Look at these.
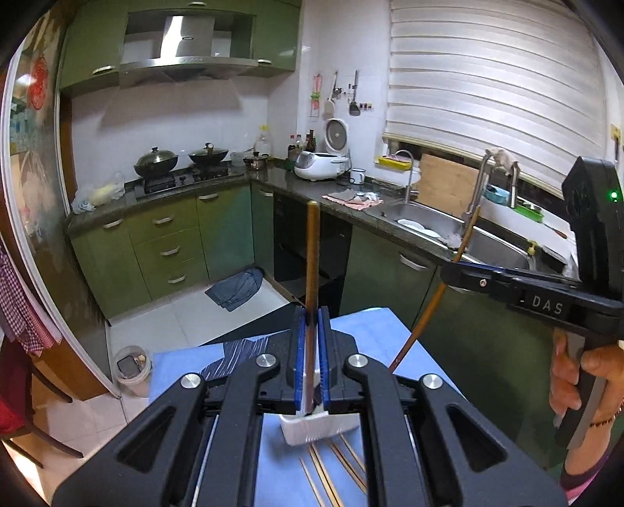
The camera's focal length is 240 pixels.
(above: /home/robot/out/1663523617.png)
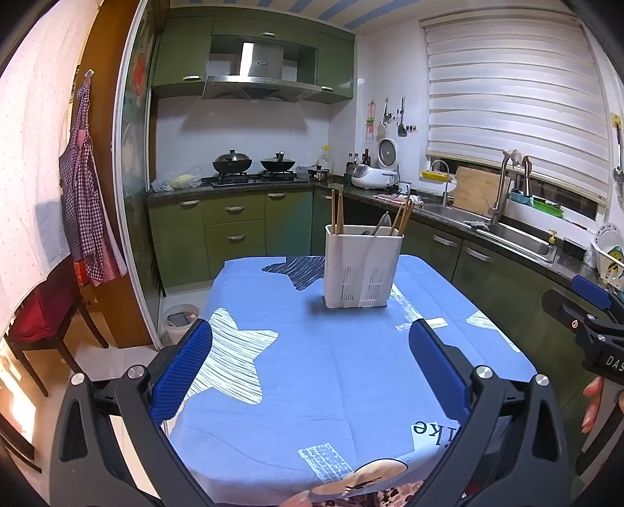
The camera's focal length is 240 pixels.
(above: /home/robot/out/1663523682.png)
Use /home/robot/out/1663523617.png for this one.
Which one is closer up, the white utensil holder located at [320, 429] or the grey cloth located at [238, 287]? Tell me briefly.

Going with the white utensil holder.

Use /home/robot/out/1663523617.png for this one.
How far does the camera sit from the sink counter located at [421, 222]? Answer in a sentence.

The sink counter located at [421, 222] sits about 0.98 meters away.

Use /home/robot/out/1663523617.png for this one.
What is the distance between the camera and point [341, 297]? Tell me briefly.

Close to 1.24 meters.

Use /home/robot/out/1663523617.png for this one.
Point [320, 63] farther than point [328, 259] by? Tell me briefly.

Around 0.19 meters deeper.

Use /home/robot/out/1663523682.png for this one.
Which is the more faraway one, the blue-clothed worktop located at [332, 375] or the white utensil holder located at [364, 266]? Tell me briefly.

the white utensil holder

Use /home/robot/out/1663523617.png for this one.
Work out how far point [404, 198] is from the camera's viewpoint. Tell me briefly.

Maybe 1.23 meters.

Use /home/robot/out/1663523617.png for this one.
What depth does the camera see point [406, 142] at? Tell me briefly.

Roughly 1.29 meters.

